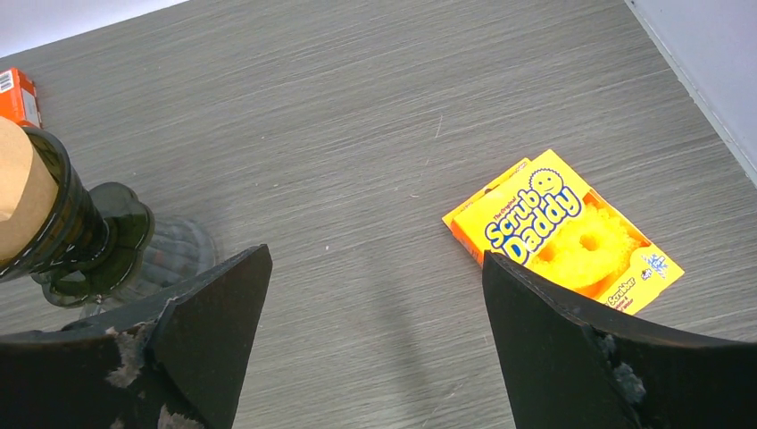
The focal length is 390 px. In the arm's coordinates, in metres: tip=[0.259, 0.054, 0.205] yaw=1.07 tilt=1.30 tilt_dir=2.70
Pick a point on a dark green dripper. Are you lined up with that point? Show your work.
Dark green dripper: pixel (106, 254)
Where the gripper would land if lowered straight down: (421, 328)
Error right in the image ≈ -0.215 m
Error up in the image ≈ 0.041 m
Image right, in the arm's axes = (cos(yaw), sin(yaw)) = (cos(1.07), sin(1.07)) = (0.480, 0.877)
Image up, in the arm's axes = (-sin(yaw), cos(yaw)) = (-0.877, 0.480)
Move = error right × image right + error up × image up = -0.215 × (0.480, 0.877) + 0.041 × (-0.877, 0.480) = (-0.139, -0.169) m
Goal = tip + move = (0.259, 0.054) + (-0.139, -0.169) = (0.120, -0.115) m
Distance to move = √((-0.139)² + (-0.169)²) = 0.219 m
Lined up (within 0.02 m)? 0.219 ≥ 0.02, so no
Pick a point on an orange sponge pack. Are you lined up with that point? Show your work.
Orange sponge pack: pixel (537, 218)
Where the gripper would land if lowered straight down: (421, 328)
Error right in the image ≈ 0.097 m
Error up in the image ≈ 0.076 m
Image right, in the arm's axes = (cos(yaw), sin(yaw)) = (cos(1.07), sin(1.07)) = (0.480, 0.877)
Image up, in the arm's axes = (-sin(yaw), cos(yaw)) = (-0.877, 0.480)
Move = error right × image right + error up × image up = 0.097 × (0.480, 0.877) + 0.076 × (-0.877, 0.480) = (-0.020, 0.122) m
Goal = tip + move = (0.259, 0.054) + (-0.020, 0.122) = (0.239, 0.176) m
Distance to move = √((-0.020)² + 0.122²) = 0.124 m
Lined up (within 0.02 m)? 0.124 ≥ 0.02, so no
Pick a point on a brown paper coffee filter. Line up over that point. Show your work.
Brown paper coffee filter: pixel (27, 183)
Where the gripper would land if lowered straight down: (421, 328)
Error right in the image ≈ -0.195 m
Error up in the image ≈ 0.055 m
Image right, in the arm's axes = (cos(yaw), sin(yaw)) = (cos(1.07), sin(1.07)) = (0.480, 0.877)
Image up, in the arm's axes = (-sin(yaw), cos(yaw)) = (-0.877, 0.480)
Move = error right × image right + error up × image up = -0.195 × (0.480, 0.877) + 0.055 × (-0.877, 0.480) = (-0.142, -0.145) m
Goal = tip + move = (0.259, 0.054) + (-0.142, -0.145) = (0.117, -0.091) m
Distance to move = √((-0.142)² + (-0.145)²) = 0.203 m
Lined up to begin with (within 0.02 m)? 0.203 ≥ 0.02, so no
